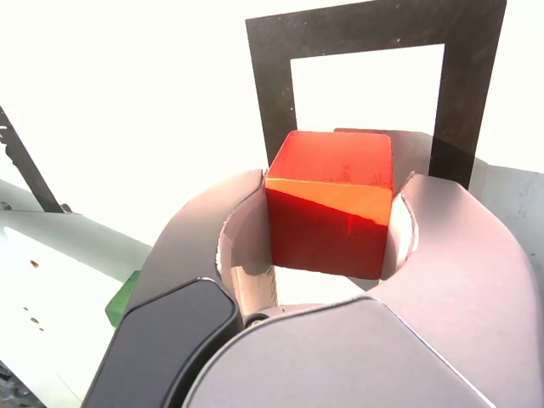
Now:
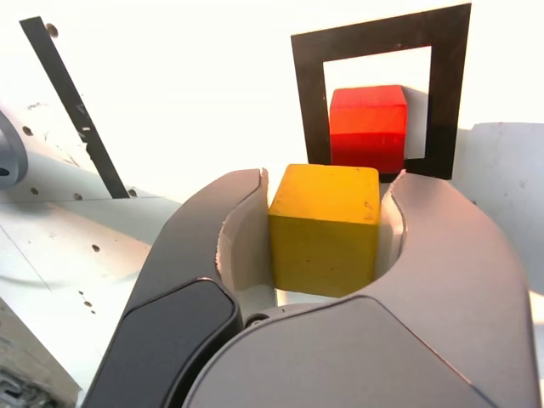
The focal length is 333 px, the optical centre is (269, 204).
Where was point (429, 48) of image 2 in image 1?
[442, 46]
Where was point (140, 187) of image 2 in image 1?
[74, 202]
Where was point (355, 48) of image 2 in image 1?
[335, 41]
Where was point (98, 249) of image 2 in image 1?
[37, 265]
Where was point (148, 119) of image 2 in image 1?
[73, 121]
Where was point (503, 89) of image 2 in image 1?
out of view
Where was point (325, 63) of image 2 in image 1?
[292, 61]
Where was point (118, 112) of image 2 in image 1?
[37, 110]
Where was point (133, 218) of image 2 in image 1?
[71, 235]
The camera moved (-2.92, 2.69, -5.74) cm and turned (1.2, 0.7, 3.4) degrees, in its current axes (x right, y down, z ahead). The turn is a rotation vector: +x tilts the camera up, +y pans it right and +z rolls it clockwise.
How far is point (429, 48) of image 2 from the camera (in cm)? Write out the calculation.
Match in image 1: (442, 46)
Lens distortion: small
Corrected for the turn = (442, 46) rotated by (-1.2, -0.7, -3.4) degrees = (426, 46)
Disparity in x = 426 − 429 = -3 px, too small to triangulate
Estimated depth ≈ 18.7 cm
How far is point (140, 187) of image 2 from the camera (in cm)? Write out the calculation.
Match in image 1: (74, 202)
Lens distortion: small
Corrected for the turn = (74, 202) rotated by (-1.2, -0.7, -3.4) degrees = (69, 221)
Disparity in x = 69 − 140 = -71 px
Pixels from centre = 69 − 269 = -200 px
Depth = (focal length × move right − pixels from centre × move ahead) / disparity = (333 × (-2.92) − (-200) × (-5.74)) / (-71) = (-972.36 − 1148) / (-71) = -2120.36 / (-71) = 29.9 cm
